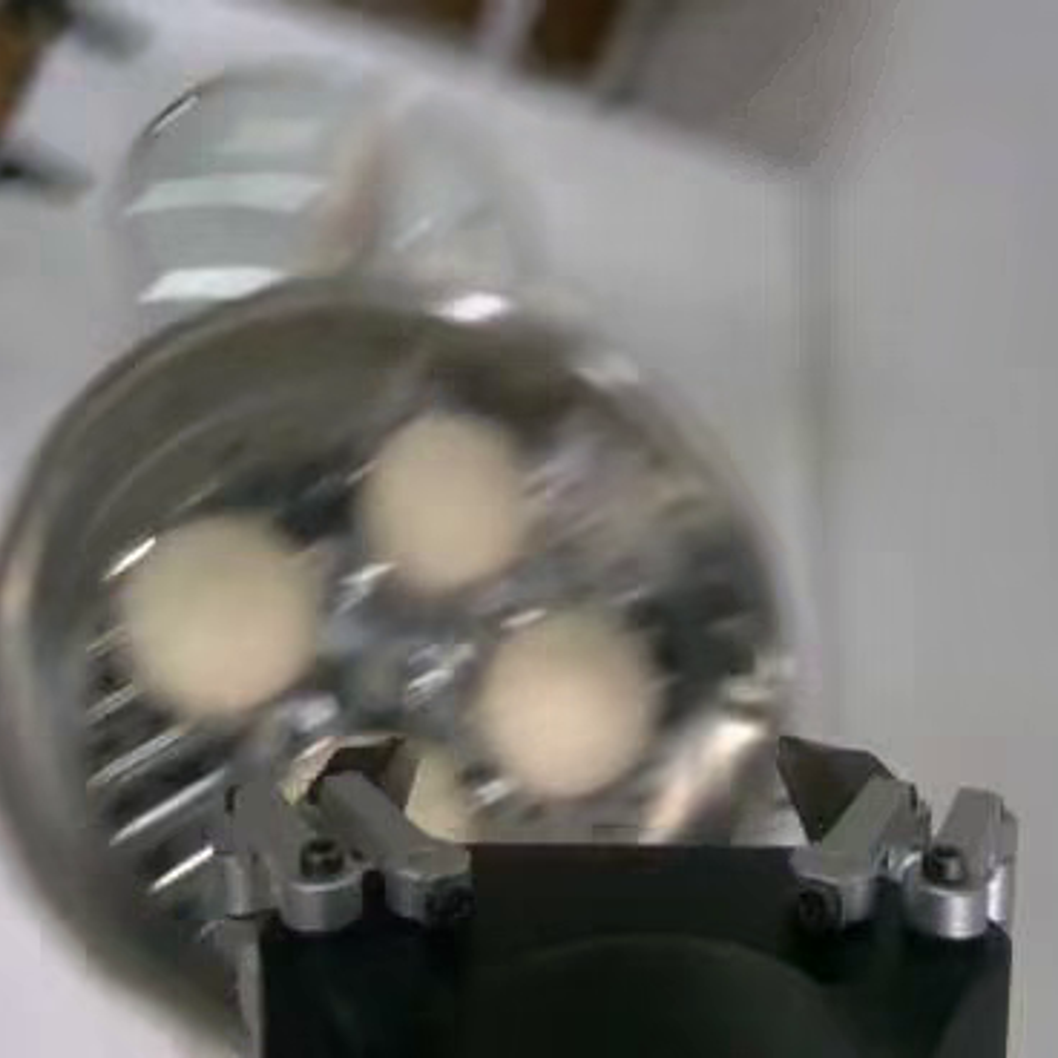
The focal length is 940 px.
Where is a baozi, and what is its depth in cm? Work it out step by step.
Position in the image: (438, 495)
Endpoints: (369, 542), (517, 460)
Size in the image = sqrt((517 - 369)**2 + (542 - 460)**2) = 169 px
Real size ~ 7.1 cm
Distance from the camera = focal length * real size / size in the image = 940 * 7.1 / 169 = 39.5 cm
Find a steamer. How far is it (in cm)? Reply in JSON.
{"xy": [33, 616], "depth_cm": 34.7}
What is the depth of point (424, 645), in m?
0.402
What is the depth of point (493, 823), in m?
0.383
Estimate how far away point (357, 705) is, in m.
0.394
